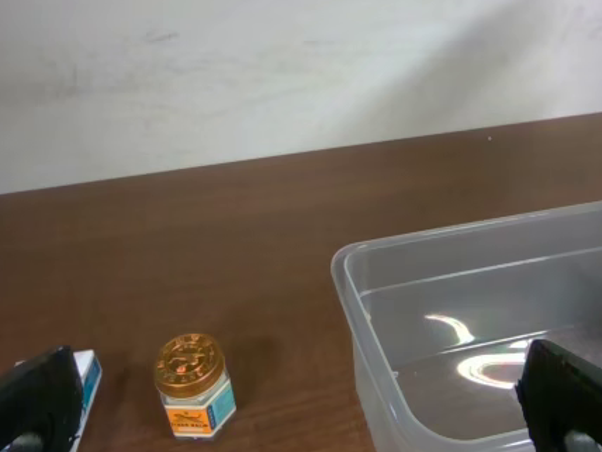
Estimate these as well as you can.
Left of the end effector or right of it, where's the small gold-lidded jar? Left
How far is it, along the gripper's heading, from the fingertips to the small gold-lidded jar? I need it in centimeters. 10.8 centimetres
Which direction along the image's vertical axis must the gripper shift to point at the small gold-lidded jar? Down
